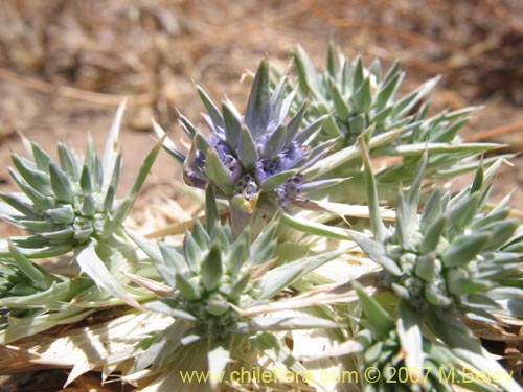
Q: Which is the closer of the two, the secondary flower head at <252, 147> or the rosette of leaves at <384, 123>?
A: secondary flower head
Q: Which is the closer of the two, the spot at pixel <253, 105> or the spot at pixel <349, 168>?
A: spot at pixel <253, 105>
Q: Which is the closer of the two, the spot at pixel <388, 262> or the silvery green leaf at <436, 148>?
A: spot at pixel <388, 262>
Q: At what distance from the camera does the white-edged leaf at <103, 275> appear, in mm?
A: 111
